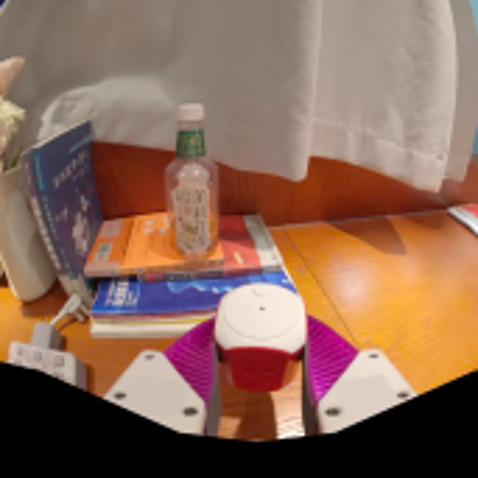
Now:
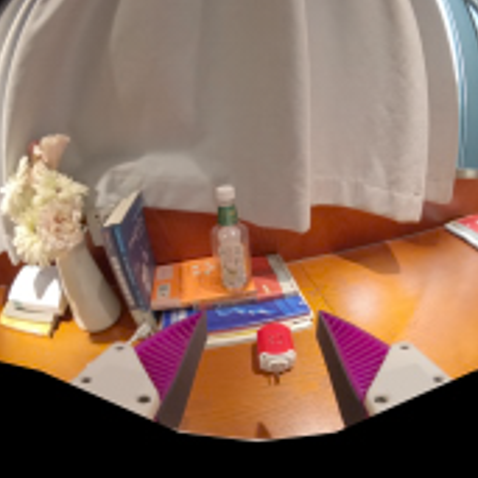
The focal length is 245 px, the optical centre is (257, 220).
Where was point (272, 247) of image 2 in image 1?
[251, 205]
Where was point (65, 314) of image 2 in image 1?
[2, 277]
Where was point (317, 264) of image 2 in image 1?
[306, 232]
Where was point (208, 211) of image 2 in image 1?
[169, 147]
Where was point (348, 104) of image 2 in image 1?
[362, 42]
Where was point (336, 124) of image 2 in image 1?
[347, 61]
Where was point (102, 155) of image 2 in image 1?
[56, 81]
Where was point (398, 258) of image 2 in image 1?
[402, 237]
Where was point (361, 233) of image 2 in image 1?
[361, 202]
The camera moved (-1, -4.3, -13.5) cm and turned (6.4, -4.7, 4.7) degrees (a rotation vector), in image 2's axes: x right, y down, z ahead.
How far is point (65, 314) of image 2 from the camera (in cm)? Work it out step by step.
In image 1: (2, 277)
Lens distortion: too large to triangulate
Depth by eye: about 42.4 cm
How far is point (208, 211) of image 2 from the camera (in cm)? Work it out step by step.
In image 1: (169, 147)
Lens distortion: too large to triangulate
Depth by eye: about 52.1 cm
